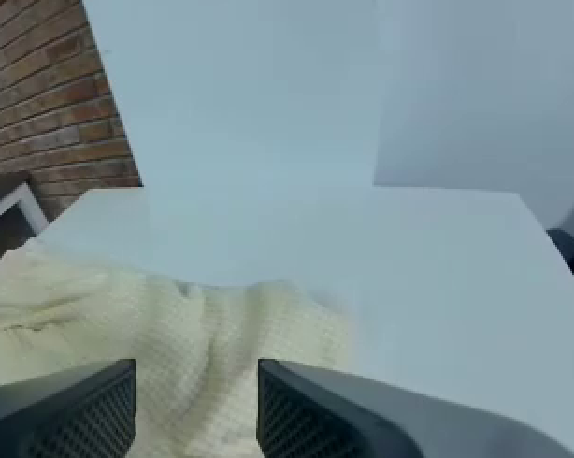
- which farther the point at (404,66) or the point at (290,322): The point at (404,66).
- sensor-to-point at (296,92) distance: 37.9 cm.
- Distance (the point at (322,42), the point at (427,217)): 26.5 cm.
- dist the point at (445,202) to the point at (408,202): 5.7 cm.
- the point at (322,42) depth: 33.6 cm.
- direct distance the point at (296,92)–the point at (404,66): 14.9 cm.
